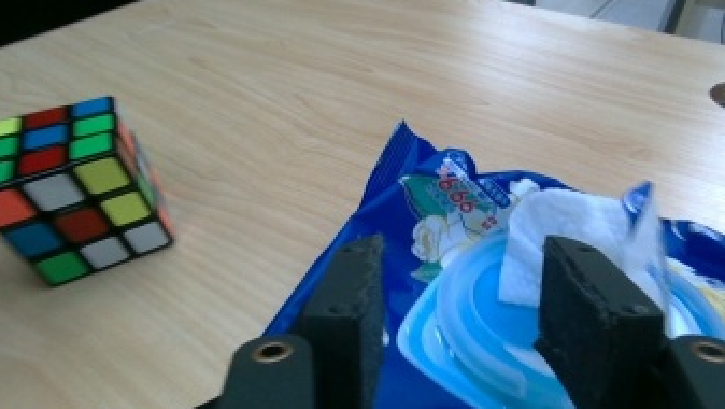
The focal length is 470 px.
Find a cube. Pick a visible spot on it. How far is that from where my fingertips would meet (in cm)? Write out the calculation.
Where the fingertips would meet: at (461, 281), depth ~ 11.2 cm
Cube: at (65, 196), depth ~ 19.2 cm
Forward = object depth - fingertip depth = 19.2 - 11.2 = 8.0 cm
Right of the fingertips ~ -15.7 cm
Down from the fingertips ~ -2.9 cm
Distance = sqrt(forward**2 + right**2 + down**2) = sqrt(8.0**2 + (-15.7)**2 + (-2.9)**2) = 17.9 cm
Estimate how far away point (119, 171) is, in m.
0.196
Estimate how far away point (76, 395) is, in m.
0.178
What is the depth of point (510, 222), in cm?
18.4
